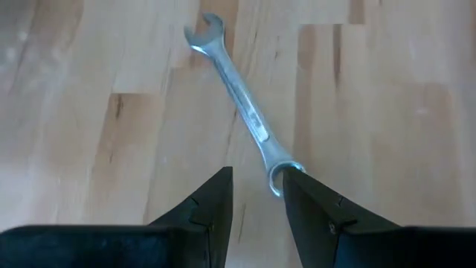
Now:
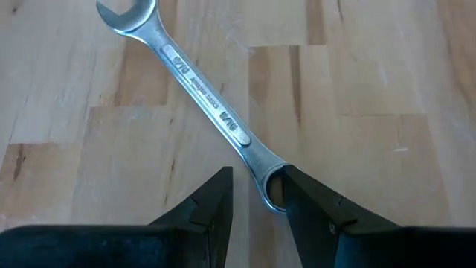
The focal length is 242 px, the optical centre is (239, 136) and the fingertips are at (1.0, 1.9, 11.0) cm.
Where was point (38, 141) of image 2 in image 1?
[132, 91]
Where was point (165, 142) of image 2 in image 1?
[224, 114]
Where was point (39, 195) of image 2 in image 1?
[133, 137]
